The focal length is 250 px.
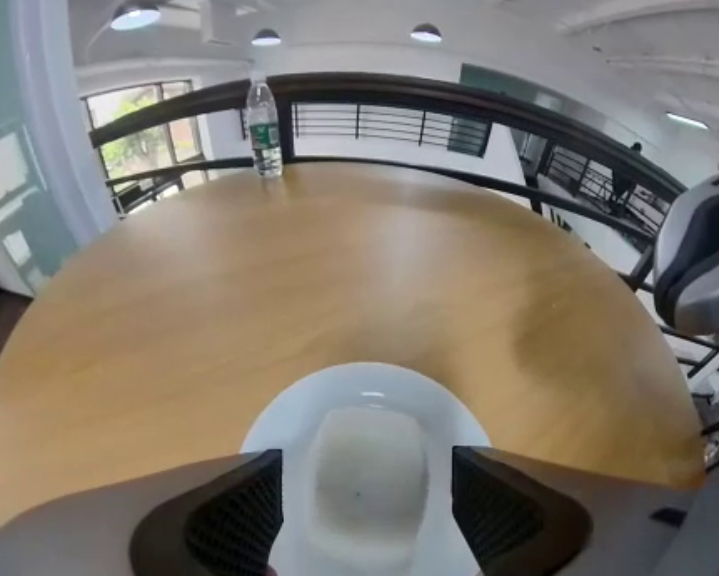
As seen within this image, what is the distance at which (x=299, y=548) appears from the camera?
0.081m

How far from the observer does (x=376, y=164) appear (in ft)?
2.161

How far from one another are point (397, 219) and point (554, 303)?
24.2 cm

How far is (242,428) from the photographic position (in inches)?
5.33

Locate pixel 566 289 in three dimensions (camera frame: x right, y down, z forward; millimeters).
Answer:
(262, -6, 266)

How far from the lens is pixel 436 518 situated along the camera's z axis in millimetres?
94

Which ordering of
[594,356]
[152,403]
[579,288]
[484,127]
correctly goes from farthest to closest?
[484,127]
[579,288]
[594,356]
[152,403]

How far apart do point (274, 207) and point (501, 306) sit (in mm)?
359

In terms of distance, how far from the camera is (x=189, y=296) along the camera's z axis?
231 millimetres

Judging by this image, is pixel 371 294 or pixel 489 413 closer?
pixel 489 413

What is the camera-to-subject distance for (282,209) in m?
0.396

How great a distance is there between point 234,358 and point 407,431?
5.41 inches

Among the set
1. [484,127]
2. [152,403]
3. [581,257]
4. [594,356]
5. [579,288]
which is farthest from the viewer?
[484,127]

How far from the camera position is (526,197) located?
2.078 feet

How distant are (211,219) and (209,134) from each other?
5.837 metres

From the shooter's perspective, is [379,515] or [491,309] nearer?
[379,515]

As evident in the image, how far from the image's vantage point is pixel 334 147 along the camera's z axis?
5.142 m

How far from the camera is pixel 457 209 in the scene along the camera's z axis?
431 millimetres

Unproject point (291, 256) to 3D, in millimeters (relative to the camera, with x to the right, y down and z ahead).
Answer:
(-78, -37, 286)

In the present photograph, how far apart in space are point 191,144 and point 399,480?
6479mm

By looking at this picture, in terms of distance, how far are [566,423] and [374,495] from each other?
15.3 cm

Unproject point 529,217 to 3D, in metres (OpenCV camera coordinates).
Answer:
(0.337, -0.150, 0.446)

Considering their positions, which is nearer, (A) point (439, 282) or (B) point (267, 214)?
(A) point (439, 282)
